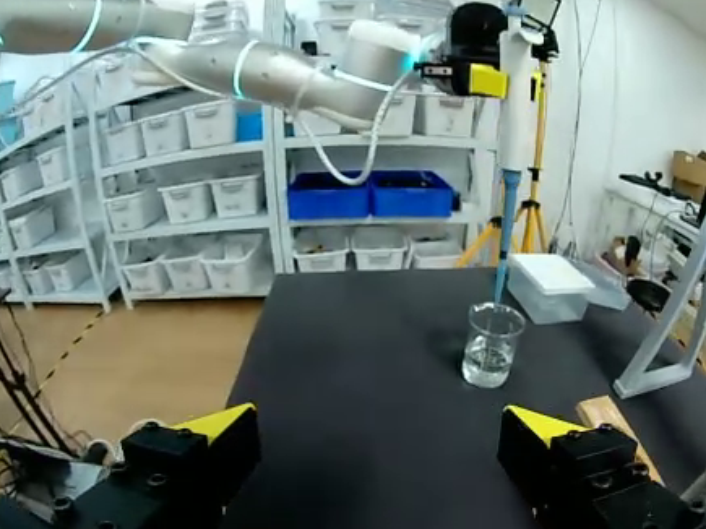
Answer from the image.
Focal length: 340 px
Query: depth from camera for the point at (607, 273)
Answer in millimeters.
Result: 1903 mm
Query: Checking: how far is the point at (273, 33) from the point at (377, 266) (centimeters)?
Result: 140.1 cm
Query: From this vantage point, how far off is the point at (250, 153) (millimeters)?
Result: 2094 mm
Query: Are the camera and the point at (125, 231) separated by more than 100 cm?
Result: Yes
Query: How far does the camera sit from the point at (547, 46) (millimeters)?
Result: 1367 mm
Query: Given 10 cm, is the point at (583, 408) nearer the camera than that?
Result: No
